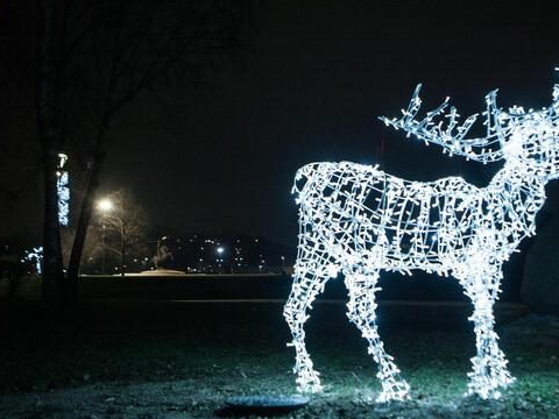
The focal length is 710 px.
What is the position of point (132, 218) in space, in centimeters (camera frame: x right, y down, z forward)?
(-1070, 65, 5252)

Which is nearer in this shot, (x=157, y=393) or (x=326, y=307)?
(x=157, y=393)

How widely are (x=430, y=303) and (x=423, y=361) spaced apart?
12.0 metres

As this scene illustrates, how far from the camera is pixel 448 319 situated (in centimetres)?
1750

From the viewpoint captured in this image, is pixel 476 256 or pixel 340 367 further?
pixel 340 367

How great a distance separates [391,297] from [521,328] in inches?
474

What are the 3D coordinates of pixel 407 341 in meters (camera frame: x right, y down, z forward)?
(2.35, 2.44, 12.95)

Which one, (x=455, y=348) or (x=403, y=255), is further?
(x=455, y=348)

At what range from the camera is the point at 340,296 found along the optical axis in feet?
87.0

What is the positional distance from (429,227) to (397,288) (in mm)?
22294

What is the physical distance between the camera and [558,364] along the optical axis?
1010 centimetres

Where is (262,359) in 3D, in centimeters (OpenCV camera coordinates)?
(-26, 232, 1100)

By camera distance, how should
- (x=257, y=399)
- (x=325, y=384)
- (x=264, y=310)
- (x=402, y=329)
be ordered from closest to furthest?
(x=257, y=399) → (x=325, y=384) → (x=402, y=329) → (x=264, y=310)

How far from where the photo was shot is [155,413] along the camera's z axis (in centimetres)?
716

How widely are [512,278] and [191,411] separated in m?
22.6

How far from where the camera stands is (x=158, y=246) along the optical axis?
67.3m

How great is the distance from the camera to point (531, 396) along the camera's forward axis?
24.7 ft

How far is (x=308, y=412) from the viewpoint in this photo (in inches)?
272

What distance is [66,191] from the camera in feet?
68.5

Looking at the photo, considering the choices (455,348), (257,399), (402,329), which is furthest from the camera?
(402,329)

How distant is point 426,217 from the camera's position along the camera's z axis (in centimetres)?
752

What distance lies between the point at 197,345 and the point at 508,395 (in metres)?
6.45

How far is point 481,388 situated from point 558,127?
9.51 ft
